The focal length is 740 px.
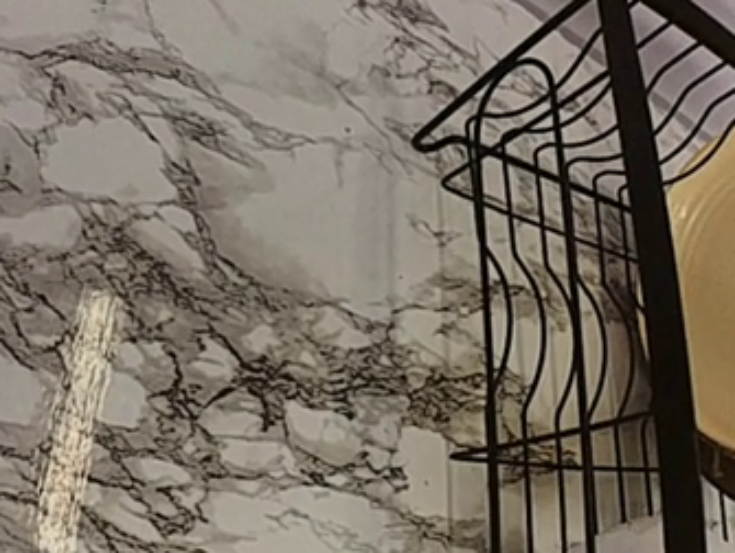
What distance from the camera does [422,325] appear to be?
14.31 inches

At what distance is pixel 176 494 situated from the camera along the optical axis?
0.269m

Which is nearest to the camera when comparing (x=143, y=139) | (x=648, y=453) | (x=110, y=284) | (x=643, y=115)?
(x=643, y=115)

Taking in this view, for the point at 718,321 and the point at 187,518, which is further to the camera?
the point at 718,321

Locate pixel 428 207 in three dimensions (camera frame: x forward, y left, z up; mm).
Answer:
(391, -33, 37)

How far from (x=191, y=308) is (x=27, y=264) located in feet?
0.228

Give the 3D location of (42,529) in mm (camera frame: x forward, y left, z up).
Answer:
(236, 116, -90)

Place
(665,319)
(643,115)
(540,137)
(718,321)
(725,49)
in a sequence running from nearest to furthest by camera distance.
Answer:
(665,319)
(643,115)
(725,49)
(718,321)
(540,137)

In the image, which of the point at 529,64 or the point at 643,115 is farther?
the point at 529,64

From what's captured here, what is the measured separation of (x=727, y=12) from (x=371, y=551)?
485mm

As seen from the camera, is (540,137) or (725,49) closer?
(725,49)

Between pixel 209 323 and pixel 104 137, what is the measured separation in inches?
3.56

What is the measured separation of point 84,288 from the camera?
0.896 ft

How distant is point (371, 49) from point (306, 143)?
0.278ft

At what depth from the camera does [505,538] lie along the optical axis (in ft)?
1.152

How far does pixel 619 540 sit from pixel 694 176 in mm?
238

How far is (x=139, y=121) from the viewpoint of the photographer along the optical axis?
308mm

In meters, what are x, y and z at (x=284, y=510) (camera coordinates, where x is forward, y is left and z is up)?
(0.292, 0.035, -0.095)

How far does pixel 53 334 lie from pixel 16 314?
0.016 m

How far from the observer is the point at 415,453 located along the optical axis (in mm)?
338

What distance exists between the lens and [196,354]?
29.3 cm

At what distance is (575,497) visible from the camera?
0.387 m

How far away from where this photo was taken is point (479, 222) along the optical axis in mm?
359
